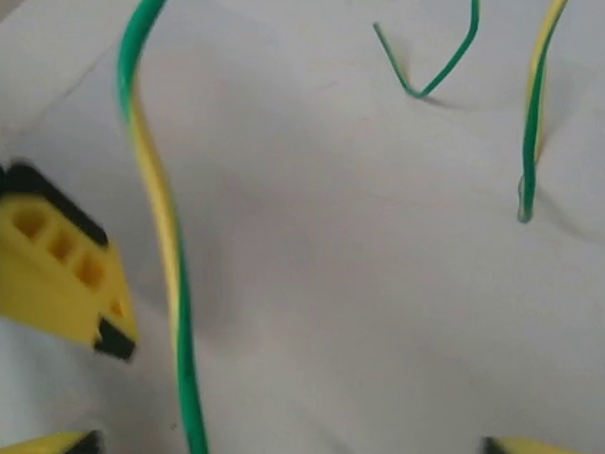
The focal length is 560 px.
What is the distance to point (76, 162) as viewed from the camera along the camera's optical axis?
34.3cm

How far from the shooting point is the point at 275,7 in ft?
1.145

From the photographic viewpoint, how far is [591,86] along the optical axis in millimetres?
228

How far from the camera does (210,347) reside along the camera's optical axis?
22.8 cm

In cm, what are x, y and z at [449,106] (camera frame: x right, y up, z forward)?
(6.4, 5.2, 25.1)

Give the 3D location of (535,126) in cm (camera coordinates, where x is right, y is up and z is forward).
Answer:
(9.2, 3.9, 22.7)

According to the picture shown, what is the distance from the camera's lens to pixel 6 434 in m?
0.245

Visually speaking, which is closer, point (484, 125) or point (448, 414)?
point (448, 414)

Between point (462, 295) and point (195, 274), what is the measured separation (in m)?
0.119

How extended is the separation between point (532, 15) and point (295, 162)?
0.126 m

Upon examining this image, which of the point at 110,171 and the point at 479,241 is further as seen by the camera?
the point at 110,171

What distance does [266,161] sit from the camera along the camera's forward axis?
0.277 metres

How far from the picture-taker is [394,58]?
0.282 m

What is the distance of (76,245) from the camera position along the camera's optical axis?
7.15 inches

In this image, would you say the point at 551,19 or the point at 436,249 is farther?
the point at 551,19

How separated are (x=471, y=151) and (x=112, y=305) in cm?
15.2

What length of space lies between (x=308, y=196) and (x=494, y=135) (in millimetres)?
82
